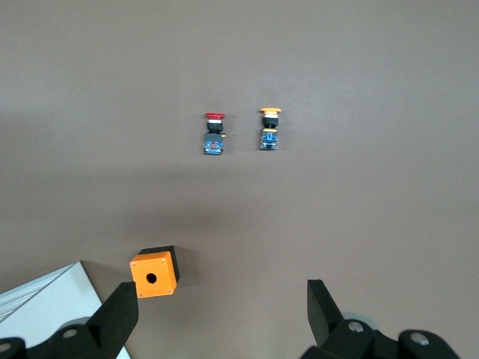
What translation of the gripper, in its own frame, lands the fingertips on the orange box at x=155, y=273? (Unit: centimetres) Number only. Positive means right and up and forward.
-15.1, -16.3, 37.6
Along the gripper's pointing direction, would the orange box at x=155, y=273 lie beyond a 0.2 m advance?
yes
